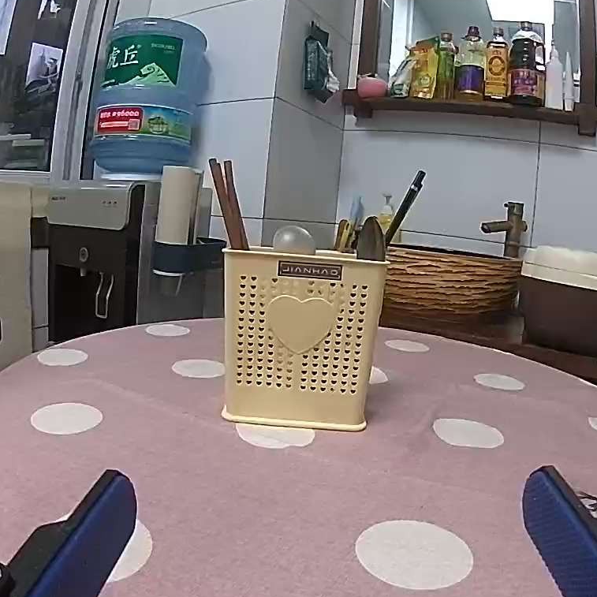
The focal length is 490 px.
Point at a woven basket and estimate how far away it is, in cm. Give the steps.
Location: (434, 282)
Endpoints: (448, 315), (455, 251)
Apparent size = √((455 − 448)² + (315 − 251)²) = 64 px
Actual size ≈ 13.0 cm
Distance from the camera = focal length × actual size ÷ apparent size = 490 × 13.0 ÷ 64 = 99.5 cm
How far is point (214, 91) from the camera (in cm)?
111.5
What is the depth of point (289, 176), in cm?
118.8
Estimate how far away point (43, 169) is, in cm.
106.6
